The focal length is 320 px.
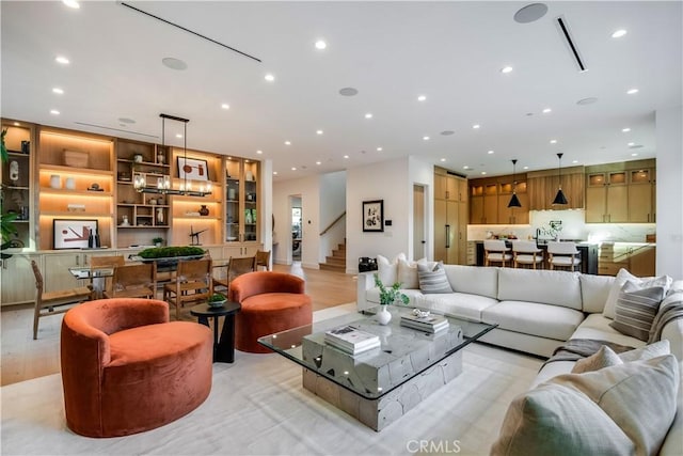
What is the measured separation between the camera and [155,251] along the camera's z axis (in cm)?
430

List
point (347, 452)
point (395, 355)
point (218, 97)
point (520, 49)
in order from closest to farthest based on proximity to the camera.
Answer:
point (347, 452) < point (395, 355) < point (520, 49) < point (218, 97)

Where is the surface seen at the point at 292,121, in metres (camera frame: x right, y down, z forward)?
(-0.79, -1.73, 5.14)

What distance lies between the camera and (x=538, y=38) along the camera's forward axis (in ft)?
9.41

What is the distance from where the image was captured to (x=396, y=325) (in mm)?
2814

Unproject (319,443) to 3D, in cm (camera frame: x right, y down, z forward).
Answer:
(-13, 129, 190)

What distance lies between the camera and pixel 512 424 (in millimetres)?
931

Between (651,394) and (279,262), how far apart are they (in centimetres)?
1077

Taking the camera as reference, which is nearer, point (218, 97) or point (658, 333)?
point (658, 333)

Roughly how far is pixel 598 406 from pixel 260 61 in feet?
11.9

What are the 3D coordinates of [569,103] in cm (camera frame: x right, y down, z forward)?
(314, -172, 437)

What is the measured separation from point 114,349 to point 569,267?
7.70 m

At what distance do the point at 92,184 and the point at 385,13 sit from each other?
20.7ft

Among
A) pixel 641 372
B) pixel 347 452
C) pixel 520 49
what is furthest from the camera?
pixel 520 49

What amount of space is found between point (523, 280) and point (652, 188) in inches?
284

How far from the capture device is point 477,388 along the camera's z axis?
2525 mm

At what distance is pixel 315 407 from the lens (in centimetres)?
227

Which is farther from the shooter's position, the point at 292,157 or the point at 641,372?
the point at 292,157

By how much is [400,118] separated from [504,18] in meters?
2.45

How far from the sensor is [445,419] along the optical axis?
2.13 metres

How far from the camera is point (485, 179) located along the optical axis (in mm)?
10836

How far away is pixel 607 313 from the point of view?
9.58ft

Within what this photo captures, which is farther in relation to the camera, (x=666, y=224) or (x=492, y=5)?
(x=666, y=224)
